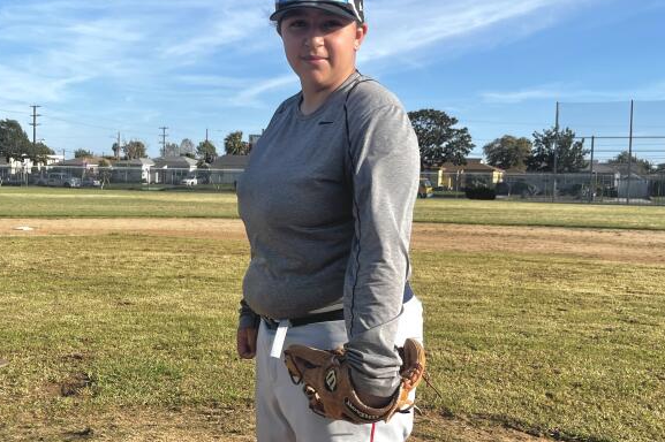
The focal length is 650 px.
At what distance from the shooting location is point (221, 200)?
3480 cm

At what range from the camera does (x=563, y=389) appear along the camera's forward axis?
4.70 meters

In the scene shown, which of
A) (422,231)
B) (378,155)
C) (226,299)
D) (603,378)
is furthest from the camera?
(422,231)

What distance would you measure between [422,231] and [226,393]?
1305 cm

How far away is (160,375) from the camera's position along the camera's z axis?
4.75 meters

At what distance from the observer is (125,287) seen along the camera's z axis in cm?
808

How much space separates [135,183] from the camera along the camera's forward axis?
61.9m

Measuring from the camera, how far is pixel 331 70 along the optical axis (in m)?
1.89

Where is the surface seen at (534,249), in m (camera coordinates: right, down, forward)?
(4.12, 0.57, 13.40)

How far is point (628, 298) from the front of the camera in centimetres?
810

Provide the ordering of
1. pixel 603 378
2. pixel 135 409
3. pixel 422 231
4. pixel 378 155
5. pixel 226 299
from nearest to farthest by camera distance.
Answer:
pixel 378 155
pixel 135 409
pixel 603 378
pixel 226 299
pixel 422 231

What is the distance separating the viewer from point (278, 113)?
7.44 ft

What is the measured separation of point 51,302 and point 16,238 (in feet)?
21.8

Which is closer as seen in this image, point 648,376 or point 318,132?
point 318,132

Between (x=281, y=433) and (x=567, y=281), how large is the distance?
808 centimetres

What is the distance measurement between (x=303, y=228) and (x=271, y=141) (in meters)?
0.39

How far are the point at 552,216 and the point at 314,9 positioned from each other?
80.9 ft

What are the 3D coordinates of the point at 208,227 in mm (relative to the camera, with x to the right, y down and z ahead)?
(-3294, 164, 16977)

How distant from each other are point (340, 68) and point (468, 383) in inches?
135

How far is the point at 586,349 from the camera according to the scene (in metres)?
5.72

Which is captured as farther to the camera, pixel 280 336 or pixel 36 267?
pixel 36 267

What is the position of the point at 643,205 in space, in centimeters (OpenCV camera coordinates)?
(1988, -101, 4209)

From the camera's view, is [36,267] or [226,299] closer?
[226,299]
